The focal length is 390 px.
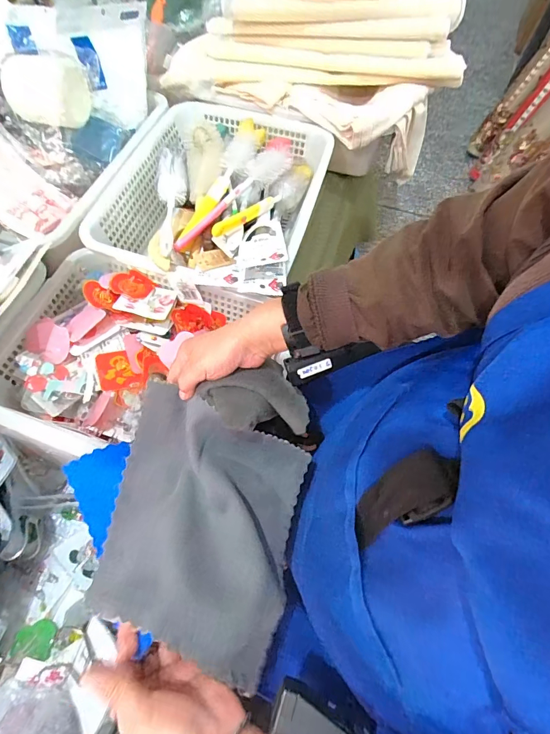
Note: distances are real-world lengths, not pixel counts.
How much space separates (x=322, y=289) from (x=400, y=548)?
0.224 m

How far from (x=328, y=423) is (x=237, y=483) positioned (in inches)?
6.63

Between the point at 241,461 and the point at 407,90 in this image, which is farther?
the point at 407,90

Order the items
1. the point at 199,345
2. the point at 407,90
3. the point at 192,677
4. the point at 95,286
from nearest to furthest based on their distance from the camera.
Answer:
the point at 192,677 → the point at 199,345 → the point at 95,286 → the point at 407,90

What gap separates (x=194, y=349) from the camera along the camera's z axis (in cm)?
41.1

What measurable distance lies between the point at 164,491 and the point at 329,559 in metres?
0.186

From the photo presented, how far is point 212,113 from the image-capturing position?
836mm

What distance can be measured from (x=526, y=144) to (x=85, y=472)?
1.595 meters

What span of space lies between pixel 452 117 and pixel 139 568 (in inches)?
79.02

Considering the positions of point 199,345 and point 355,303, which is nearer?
point 355,303

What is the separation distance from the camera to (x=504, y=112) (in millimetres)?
1441

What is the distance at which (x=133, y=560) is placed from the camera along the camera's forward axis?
39.0 centimetres

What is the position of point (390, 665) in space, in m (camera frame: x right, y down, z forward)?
(0.085, 0.218, 0.285)

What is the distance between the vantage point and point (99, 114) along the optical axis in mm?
766

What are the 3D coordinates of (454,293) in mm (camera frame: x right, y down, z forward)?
(150, -61, 327)

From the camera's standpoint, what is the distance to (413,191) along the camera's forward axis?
153.3cm

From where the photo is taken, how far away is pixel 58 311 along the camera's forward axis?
60.4cm

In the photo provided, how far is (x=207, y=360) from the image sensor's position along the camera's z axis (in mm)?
405

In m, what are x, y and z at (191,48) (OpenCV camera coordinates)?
(-0.181, -0.686, 0.842)

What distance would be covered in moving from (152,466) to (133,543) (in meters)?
0.079

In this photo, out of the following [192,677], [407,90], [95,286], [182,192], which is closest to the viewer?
[192,677]

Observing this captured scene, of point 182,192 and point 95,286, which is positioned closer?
point 95,286

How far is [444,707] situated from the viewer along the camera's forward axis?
0.814 feet
